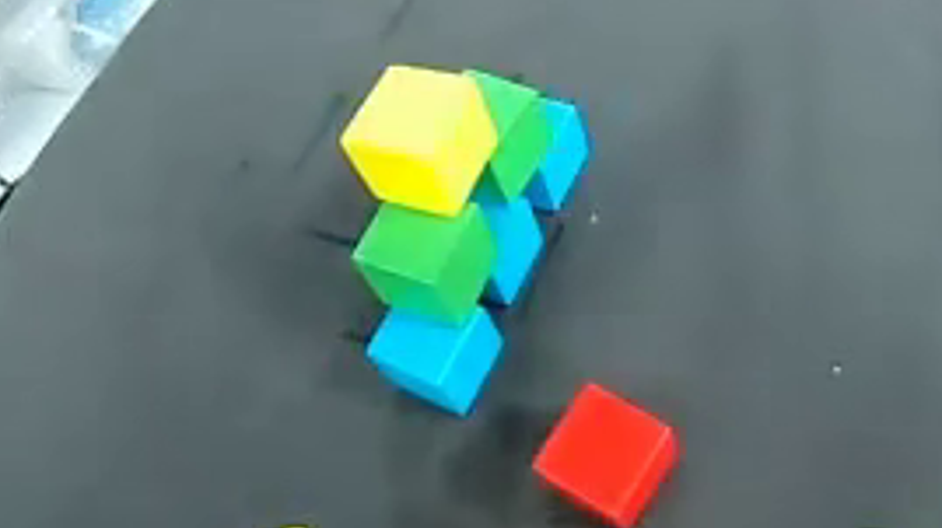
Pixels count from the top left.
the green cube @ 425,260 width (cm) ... 2.9
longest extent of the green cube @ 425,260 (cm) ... 4.2
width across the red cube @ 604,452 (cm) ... 3.3
